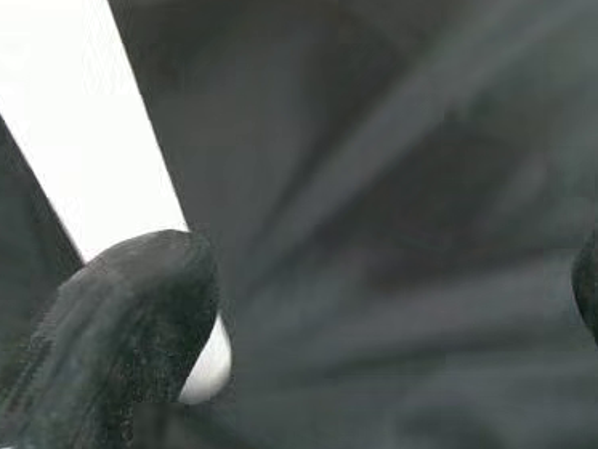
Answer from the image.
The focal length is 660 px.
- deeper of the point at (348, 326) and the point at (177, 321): point at (348, 326)
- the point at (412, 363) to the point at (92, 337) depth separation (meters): 0.12
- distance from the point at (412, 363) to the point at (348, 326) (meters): 0.02
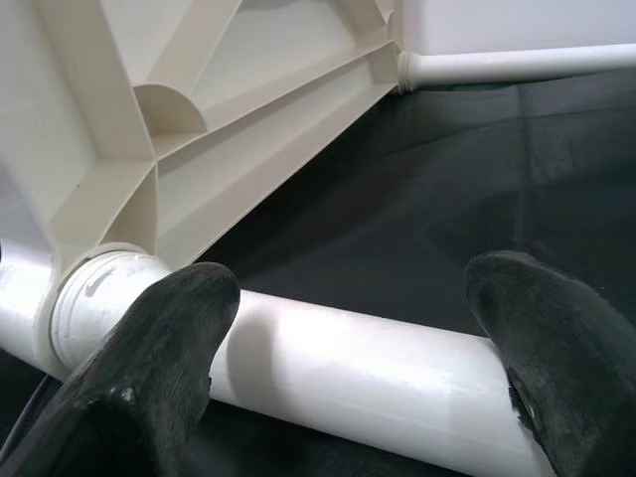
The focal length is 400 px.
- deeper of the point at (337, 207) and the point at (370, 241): point at (337, 207)
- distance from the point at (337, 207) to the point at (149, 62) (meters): 0.12
